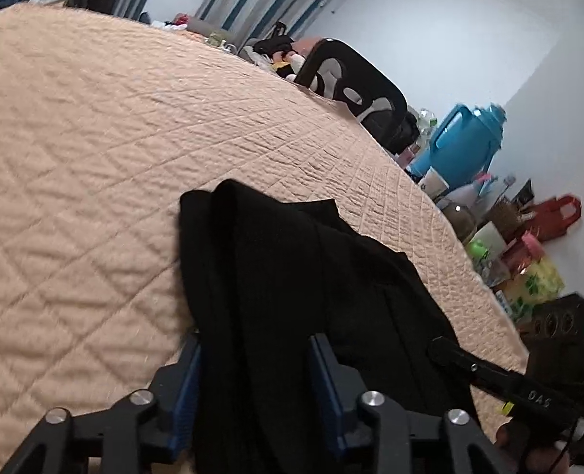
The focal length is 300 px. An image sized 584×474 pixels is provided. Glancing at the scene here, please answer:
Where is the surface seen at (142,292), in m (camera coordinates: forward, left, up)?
(0.118, 0.066, -0.024)

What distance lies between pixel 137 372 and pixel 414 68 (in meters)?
3.089

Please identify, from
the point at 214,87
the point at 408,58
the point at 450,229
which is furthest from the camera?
the point at 408,58

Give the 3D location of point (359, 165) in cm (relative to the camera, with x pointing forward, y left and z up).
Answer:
(48.2, -11.6, 12.2)

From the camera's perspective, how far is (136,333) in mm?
104

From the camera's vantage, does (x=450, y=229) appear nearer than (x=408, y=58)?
Yes

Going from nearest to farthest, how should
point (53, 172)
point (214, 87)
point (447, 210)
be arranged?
point (53, 172) < point (214, 87) < point (447, 210)

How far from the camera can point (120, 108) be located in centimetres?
19.6

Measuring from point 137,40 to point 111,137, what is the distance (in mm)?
308

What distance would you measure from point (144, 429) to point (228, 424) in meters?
0.043

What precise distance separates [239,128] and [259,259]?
0.203 meters

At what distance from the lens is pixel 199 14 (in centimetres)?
291.4

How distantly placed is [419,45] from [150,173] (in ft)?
10.409

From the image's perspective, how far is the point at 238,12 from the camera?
306.2 cm

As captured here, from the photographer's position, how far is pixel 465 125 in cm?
68.4

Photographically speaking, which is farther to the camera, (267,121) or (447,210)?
(447,210)

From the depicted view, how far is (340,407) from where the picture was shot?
0.075 m

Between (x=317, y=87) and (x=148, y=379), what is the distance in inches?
111.00

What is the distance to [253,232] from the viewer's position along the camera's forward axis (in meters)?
0.141

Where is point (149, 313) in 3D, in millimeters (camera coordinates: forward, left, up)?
(114, 61, -33)

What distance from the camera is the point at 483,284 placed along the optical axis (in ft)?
1.548

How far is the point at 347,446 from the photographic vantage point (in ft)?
0.209

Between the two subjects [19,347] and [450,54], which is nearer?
[19,347]
